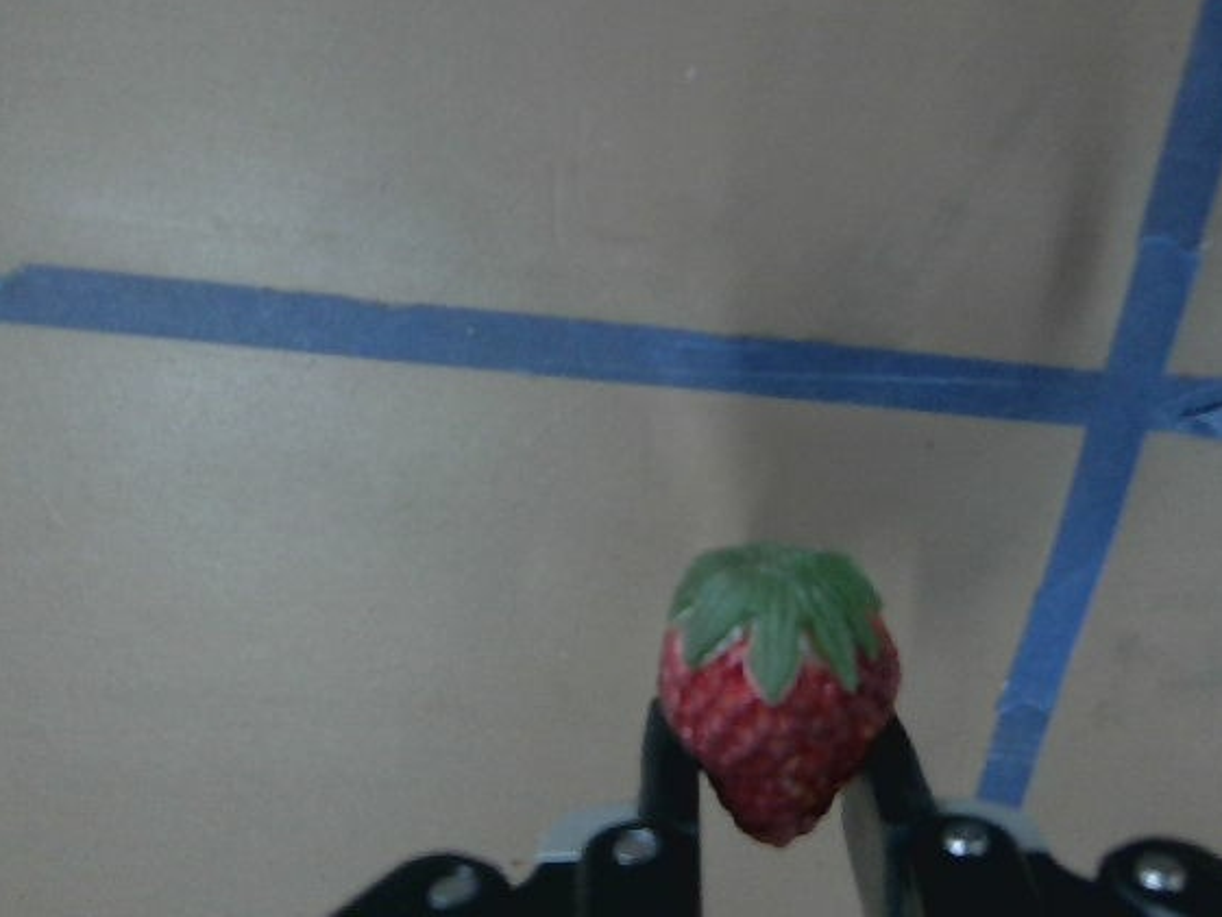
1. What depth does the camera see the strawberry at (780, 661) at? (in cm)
approximately 12.6 cm
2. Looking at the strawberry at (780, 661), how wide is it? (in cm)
approximately 3.3 cm
